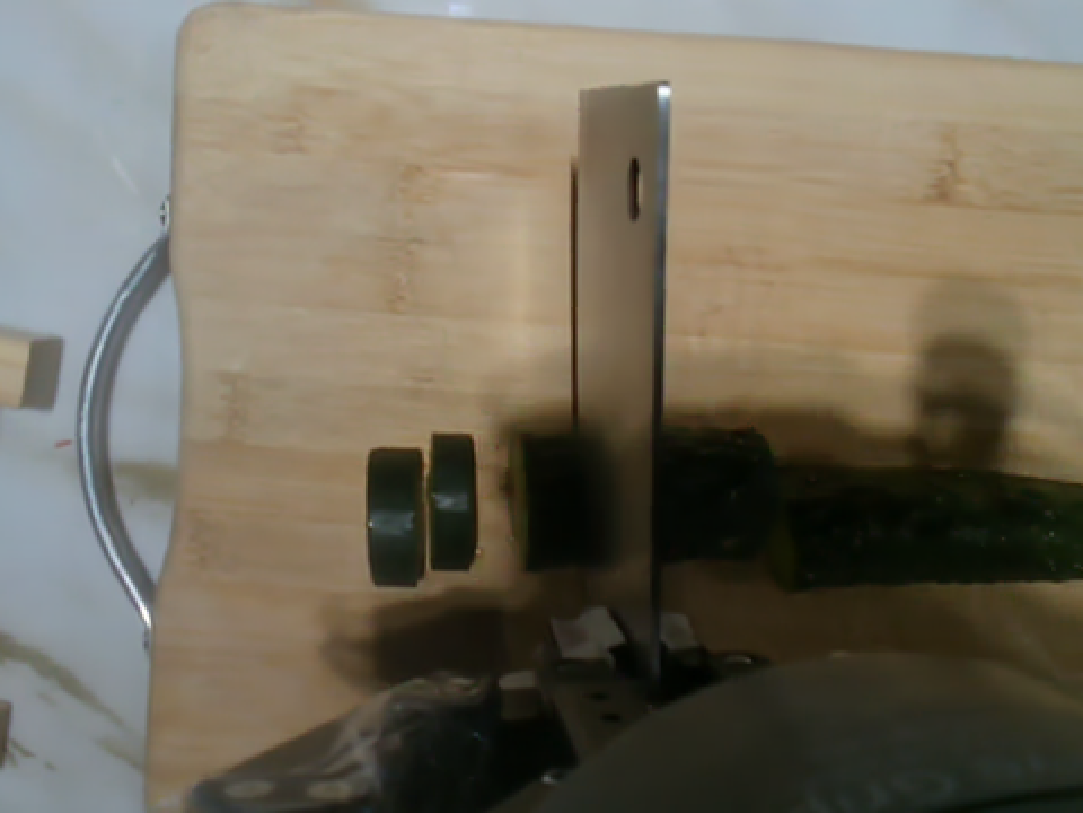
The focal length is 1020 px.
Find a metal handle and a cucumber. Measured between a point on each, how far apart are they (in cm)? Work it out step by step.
Metal handle: at (147, 274), depth ≈ 29.4 cm
Cucumber: at (885, 527), depth ≈ 25.3 cm
Difference across the image ≈ 20.6 cm
Depth difference = 29.4 − 25.3 = 4.1 cm
Distance = √(difference across the image² + depth difference²) = √(20.6² + 4.1²) = 21.0 cm
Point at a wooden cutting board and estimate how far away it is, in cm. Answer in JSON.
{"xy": [910, 238], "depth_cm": 27.1}
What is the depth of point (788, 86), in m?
0.267
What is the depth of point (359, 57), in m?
0.268
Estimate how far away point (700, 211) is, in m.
0.272
